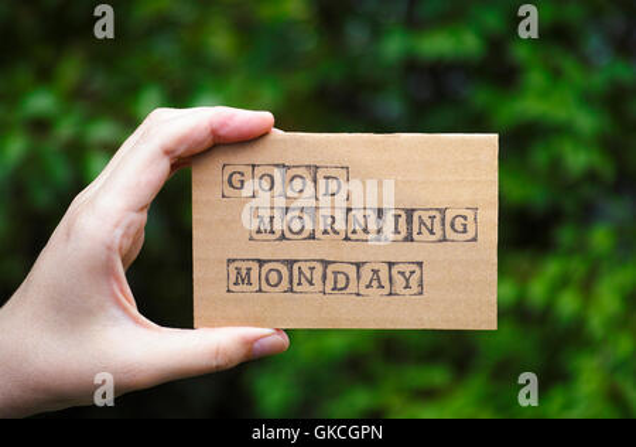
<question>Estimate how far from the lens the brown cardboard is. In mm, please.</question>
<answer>349 millimeters.</answer>
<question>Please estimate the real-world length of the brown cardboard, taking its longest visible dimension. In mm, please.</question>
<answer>115 millimeters.</answer>
